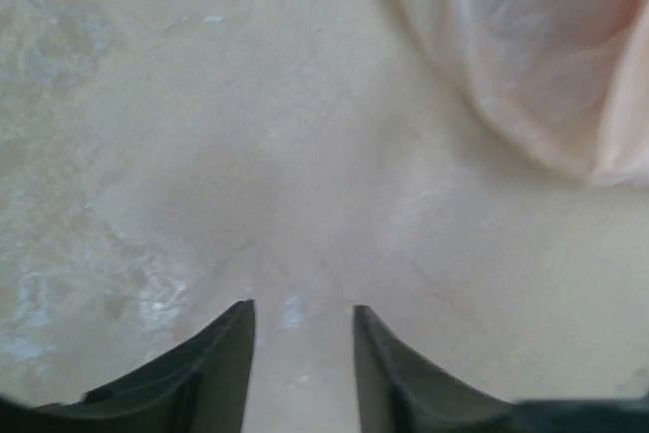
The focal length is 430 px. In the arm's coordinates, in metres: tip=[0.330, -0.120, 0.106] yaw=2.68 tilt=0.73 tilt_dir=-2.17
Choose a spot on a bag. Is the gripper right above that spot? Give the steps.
Bag: at (599, 79)
Where the gripper would land: (288, 265)
Offset right in the picture ≈ 0.190 m
Offset up in the picture ≈ 0.112 m
Picture right, in the arm's axes = (cos(yaw), sin(yaw)) = (cos(2.68), sin(2.68)) = (-0.895, 0.445)
Picture up, in the arm's axes = (-sin(yaw), cos(yaw)) = (-0.445, -0.895)
Move = offset right * picture right + offset up * picture up = 0.190 * (-0.895, 0.445) + 0.112 * (-0.445, -0.895) = (-0.220, -0.016) m
Goal = tip + move = (0.330, -0.120) + (-0.220, -0.016) = (0.110, -0.136) m
Distance to move = sqrt((-0.220)^2 + (-0.016)^2) = 0.221 m
Lined up (within 0.02 m)? 0.221 >= 0.02, so no
